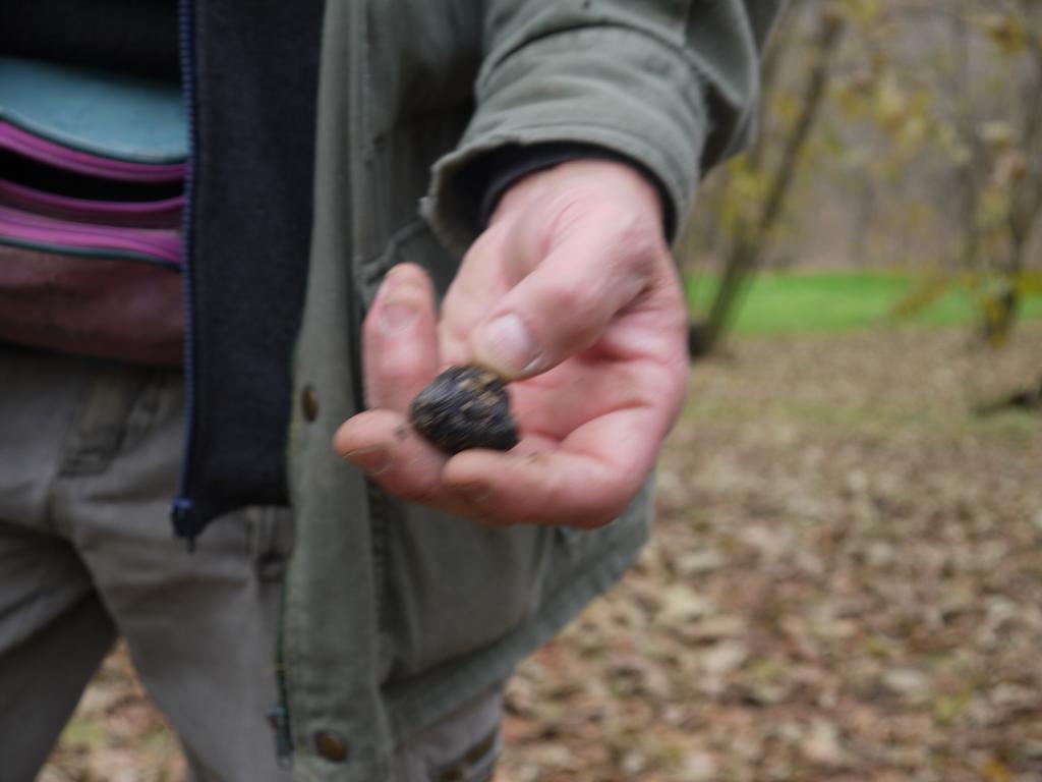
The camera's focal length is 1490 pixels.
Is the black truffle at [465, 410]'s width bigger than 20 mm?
Yes.
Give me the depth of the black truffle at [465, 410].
Roughly 0.482 m.
